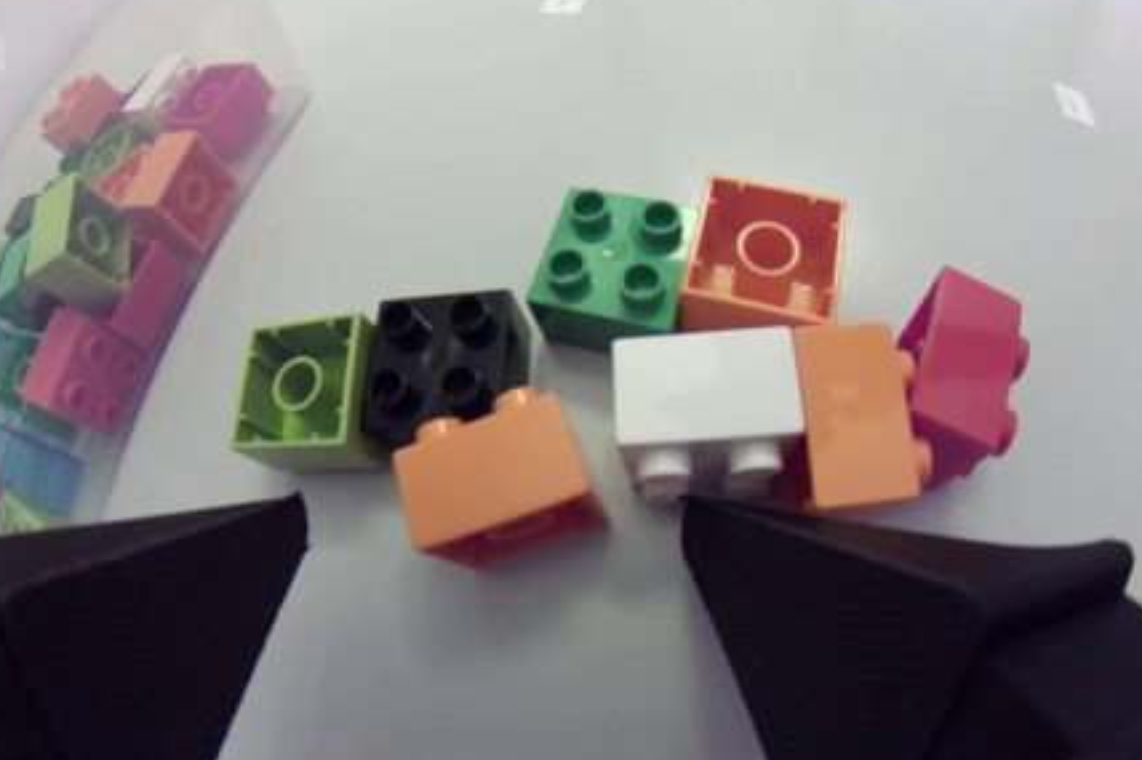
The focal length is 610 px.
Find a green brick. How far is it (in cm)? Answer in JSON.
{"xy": [612, 252], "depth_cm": 12.5}
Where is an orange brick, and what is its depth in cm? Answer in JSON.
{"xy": [494, 465], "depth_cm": 10.1}
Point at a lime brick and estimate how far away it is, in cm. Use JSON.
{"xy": [308, 385], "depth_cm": 14.0}
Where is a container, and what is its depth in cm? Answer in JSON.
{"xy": [238, 30], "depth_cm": 17.1}
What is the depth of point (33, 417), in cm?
13.4
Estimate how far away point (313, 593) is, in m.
0.13
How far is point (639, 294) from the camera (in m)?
0.12
